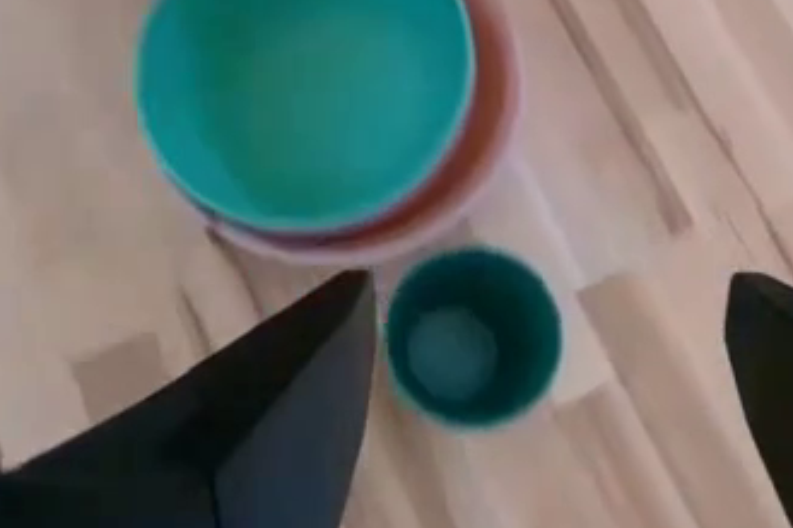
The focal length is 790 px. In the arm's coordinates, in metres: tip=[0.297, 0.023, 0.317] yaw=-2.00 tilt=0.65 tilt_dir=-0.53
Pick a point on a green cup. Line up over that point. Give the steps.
Green cup: at (471, 338)
Where the gripper would land: (458, 384)
Gap right in the image ≈ 0.007 m
Gap up in the image ≈ 0.024 m
Image right, in the arm's axes = (cos(yaw), sin(yaw)) = (cos(-2.00), sin(-2.00)) = (-0.416, -0.909)
Image up, in the arm's axes = (-sin(yaw), cos(yaw)) = (0.909, -0.416)
Move = gap right × image right + gap up × image up = 0.007 × (-0.416, -0.909) + 0.024 × (0.909, -0.416) = (0.019, -0.016) m
Goal = tip + move = (0.297, 0.023) + (0.019, -0.016) = (0.316, 0.007) m
Length of the move = √(0.019² + (-0.016)²) = 0.025 m
Already lined up (within 0.02 m)? 0.025 ≥ 0.02, so no
